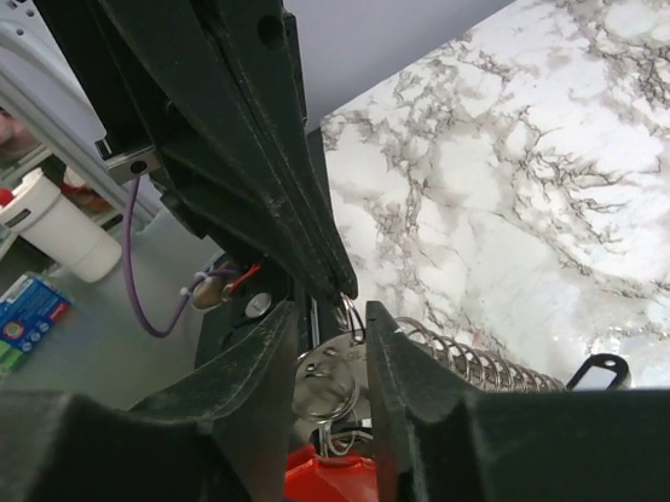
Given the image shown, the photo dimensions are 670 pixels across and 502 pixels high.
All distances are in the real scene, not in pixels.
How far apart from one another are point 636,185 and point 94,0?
33.6cm

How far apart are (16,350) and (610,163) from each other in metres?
0.761

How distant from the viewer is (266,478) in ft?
0.306

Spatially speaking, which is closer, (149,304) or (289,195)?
(289,195)

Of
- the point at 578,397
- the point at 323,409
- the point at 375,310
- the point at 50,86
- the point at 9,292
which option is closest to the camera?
the point at 578,397

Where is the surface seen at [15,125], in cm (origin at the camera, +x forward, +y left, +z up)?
(199.9, 133.4, 52.5)

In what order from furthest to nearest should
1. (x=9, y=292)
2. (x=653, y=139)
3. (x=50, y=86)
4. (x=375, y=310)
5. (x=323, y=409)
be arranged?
(x=9, y=292) → (x=50, y=86) → (x=653, y=139) → (x=323, y=409) → (x=375, y=310)

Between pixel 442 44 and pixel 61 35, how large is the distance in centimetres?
63.4

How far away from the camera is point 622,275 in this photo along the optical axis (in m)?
0.283

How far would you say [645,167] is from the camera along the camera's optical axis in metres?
0.326

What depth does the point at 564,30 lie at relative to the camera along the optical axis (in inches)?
19.80

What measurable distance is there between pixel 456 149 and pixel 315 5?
319 millimetres

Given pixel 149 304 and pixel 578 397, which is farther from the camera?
pixel 149 304

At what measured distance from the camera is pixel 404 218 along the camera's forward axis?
0.435 meters

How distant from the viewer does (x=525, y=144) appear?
41.3 centimetres

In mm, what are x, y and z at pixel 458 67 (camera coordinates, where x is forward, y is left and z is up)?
(576, -152, 226)

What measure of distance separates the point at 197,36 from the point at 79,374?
56.0cm

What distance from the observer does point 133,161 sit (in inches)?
6.84

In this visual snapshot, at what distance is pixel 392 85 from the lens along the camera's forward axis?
646 mm

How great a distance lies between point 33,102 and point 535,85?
2.143 feet

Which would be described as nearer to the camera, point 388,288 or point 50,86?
point 388,288

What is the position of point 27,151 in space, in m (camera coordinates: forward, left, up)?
(2.143, 1.376, 0.444)

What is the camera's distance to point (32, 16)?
40.4 centimetres
